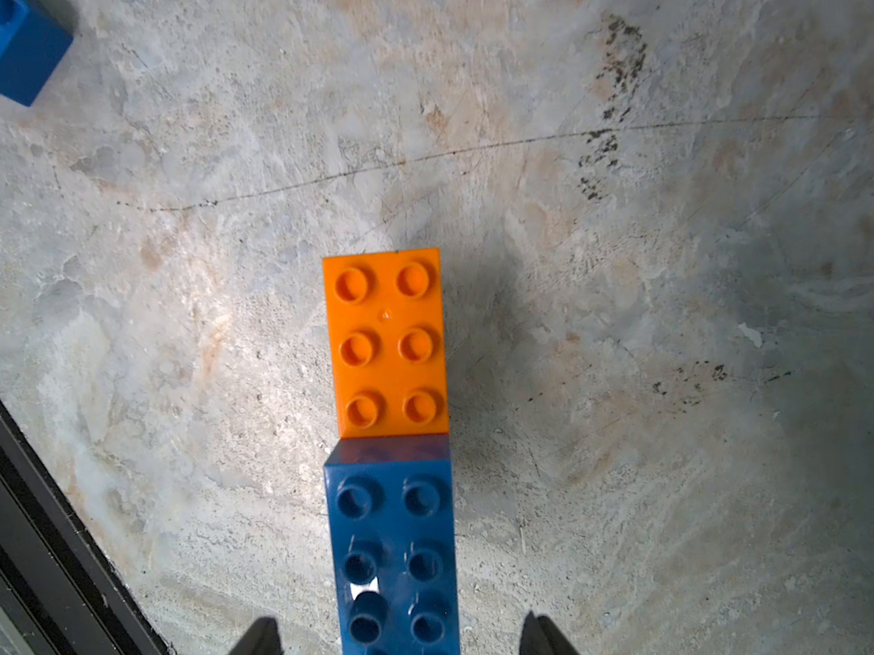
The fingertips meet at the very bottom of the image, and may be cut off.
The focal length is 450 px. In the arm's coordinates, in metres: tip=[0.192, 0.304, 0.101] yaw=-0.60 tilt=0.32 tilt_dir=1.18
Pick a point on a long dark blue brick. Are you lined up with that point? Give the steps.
Long dark blue brick: pixel (393, 545)
Spot straight below the gripper: (395, 590)
Offset right in the picture ~ 0.000 m
Offset up in the picture ~ 0.012 m
Picture right, in the arm's axes = (cos(yaw), sin(yaw)) = (cos(-0.60), sin(-0.60)) = (0.825, -0.565)
Picture up, in the arm's axes = (-sin(yaw), cos(yaw)) = (0.565, 0.825)
Move = offset right * picture right + offset up * picture up = 0.000 * (0.825, -0.565) + 0.012 * (0.565, 0.825) = (0.007, 0.010) m
Target = tip + move = (0.192, 0.304) + (0.007, 0.010) = (0.199, 0.314) m
Length of the move = sqrt(0.007**2 + 0.010**2) = 0.012 m
Lined up (within 0.02 m)? 0.012 < 0.02, so yes
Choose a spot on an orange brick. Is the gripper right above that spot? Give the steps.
Orange brick: pixel (387, 341)
Spot straight below the gripper: (395, 590)
Offset right in the picture ~ -0.003 m
Offset up in the picture ~ 0.058 m
Picture right, in the arm's axes = (cos(yaw), sin(yaw)) = (cos(-0.60), sin(-0.60)) = (0.825, -0.565)
Picture up, in the arm's axes = (-sin(yaw), cos(yaw)) = (0.565, 0.825)
Move = offset right * picture right + offset up * picture up = -0.003 * (0.825, -0.565) + 0.058 * (0.565, 0.825) = (0.030, 0.050) m
Target = tip + move = (0.192, 0.304) + (0.030, 0.050) = (0.222, 0.354) m
Length of the move = sqrt(0.030**2 + 0.050**2) = 0.058 m
Lined up (within 0.02 m)? 0.058 >= 0.02, so no
